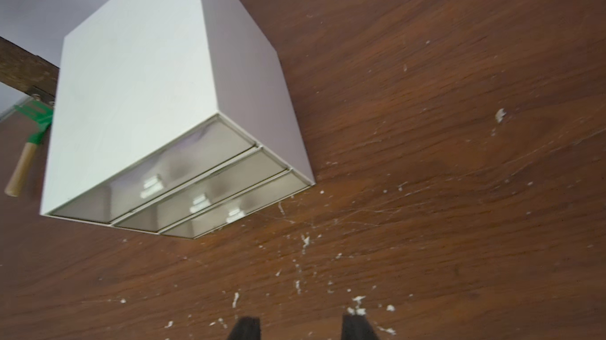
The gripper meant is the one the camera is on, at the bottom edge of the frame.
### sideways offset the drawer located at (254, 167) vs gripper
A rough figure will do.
left: 28 mm

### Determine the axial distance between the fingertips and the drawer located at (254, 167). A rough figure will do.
144 mm

